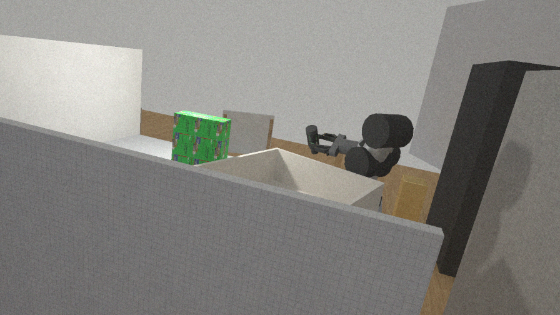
Of the surface at (167, 145) and the box @ (199, 137), the more distant from the viewpoint is the surface at (167, 145).
The distance between the lens and the surface at (272, 124) is 276.4 centimeters.
Relative to the camera, the bottle @ (312, 137) sits at a depth of 131.7 centimeters.
Given the surface at (354, 195) and the surface at (349, 309), the farther one from the lens is the surface at (354, 195).
Between the surface at (200, 159) and the surface at (99, 82), the one closer to the camera is the surface at (200, 159).
Measured from the camera, the surface at (190, 161) is 103.7 centimeters away.
